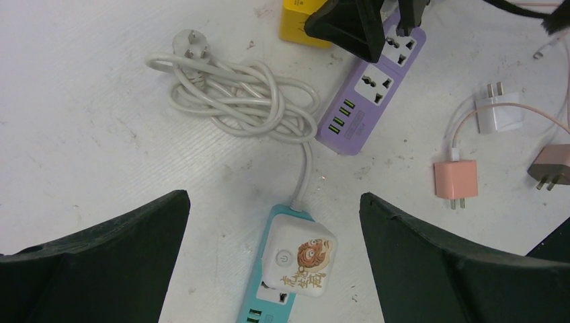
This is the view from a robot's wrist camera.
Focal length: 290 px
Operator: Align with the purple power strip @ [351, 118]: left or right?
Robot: Right.
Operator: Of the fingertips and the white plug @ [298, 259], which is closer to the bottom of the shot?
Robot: The white plug @ [298, 259].
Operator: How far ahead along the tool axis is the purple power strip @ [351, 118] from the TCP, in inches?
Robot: 6.0 inches.
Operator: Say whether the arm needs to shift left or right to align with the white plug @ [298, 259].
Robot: Right.
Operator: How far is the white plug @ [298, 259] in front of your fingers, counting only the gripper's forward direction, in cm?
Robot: 1.3 centimeters.
